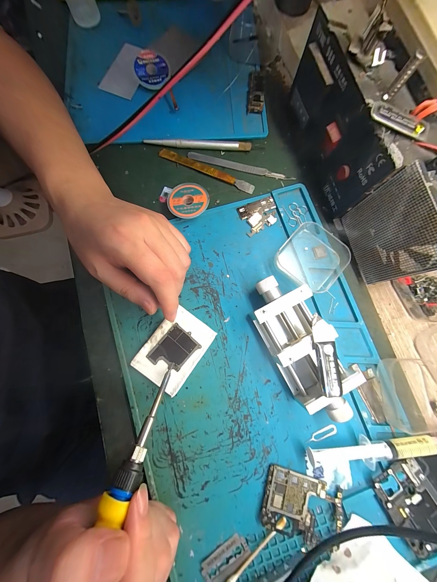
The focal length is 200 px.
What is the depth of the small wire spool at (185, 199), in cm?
22.0
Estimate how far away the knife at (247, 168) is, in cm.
23.6
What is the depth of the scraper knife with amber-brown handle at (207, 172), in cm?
23.3
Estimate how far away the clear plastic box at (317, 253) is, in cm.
21.0
